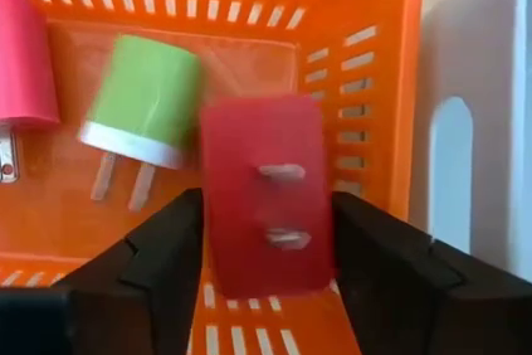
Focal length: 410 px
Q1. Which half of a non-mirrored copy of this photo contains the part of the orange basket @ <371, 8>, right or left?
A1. right

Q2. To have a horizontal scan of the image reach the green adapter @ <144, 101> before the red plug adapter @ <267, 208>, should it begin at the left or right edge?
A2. left

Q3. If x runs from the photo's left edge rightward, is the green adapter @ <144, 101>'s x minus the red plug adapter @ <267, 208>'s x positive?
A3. no

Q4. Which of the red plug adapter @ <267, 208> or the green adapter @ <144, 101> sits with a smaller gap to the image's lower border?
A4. the red plug adapter

